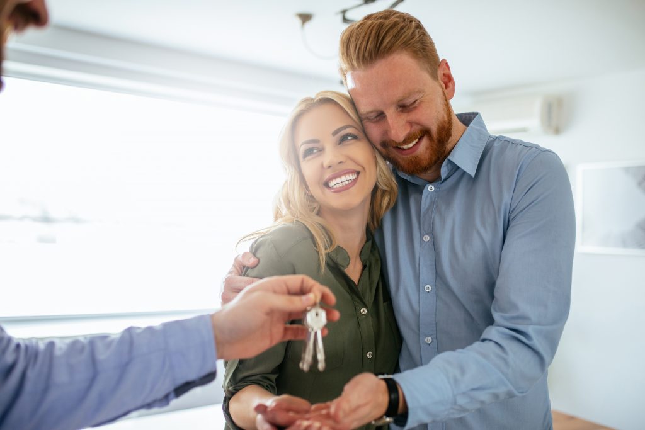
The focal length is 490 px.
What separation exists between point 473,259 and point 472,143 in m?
0.36

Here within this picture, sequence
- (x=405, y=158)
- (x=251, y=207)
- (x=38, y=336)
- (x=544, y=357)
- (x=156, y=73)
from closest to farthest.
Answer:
(x=544, y=357) < (x=405, y=158) < (x=38, y=336) < (x=156, y=73) < (x=251, y=207)

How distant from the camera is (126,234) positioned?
421 centimetres

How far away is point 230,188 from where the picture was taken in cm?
480

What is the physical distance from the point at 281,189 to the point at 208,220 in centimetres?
300

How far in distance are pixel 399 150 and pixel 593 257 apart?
3873 millimetres

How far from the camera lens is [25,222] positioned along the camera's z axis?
3762mm

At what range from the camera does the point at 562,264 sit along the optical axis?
1217 millimetres

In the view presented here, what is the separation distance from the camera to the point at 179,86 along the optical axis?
14.0ft

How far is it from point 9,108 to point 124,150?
0.86m

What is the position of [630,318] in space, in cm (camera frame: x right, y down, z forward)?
(270, 91, 433)

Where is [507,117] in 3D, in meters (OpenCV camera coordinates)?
(1.89, -1.00, 5.04)

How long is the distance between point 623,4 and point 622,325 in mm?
2785

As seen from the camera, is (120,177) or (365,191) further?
(120,177)

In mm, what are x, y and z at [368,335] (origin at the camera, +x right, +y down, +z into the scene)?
(138, 366, 1493)

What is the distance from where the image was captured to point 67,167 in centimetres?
389

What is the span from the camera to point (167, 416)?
8.02 ft

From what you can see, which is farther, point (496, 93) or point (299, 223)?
point (496, 93)

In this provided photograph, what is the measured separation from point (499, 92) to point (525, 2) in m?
2.40

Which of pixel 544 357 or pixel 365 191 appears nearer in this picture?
pixel 544 357

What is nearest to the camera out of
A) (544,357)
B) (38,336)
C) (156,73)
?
(544,357)

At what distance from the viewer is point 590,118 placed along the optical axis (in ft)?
15.2

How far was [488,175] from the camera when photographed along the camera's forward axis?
1440 millimetres
